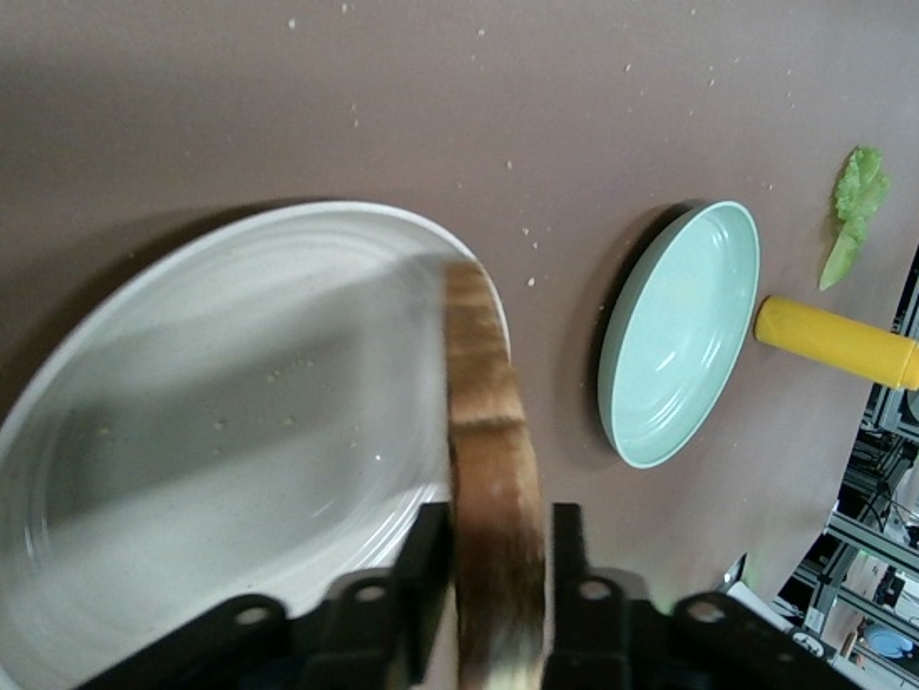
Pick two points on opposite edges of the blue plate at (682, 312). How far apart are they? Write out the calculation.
Real span ≈ 19.5 cm
Edge pixels: (619, 454), (735, 203)
Apparent span = √((735 - 619)² + (454 - 203)²) = 277 px
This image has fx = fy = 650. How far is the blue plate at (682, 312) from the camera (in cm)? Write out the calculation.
Depth = focal length · real span / apparent span = 650 · 19.5 / 277 = 45.8 cm
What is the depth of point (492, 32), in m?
0.276
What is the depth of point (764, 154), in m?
0.534
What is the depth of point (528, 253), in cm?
33.9
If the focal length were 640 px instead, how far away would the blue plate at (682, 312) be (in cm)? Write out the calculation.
Depth = focal length · real span / apparent span = 640 · 19.5 / 277 = 45.1 cm
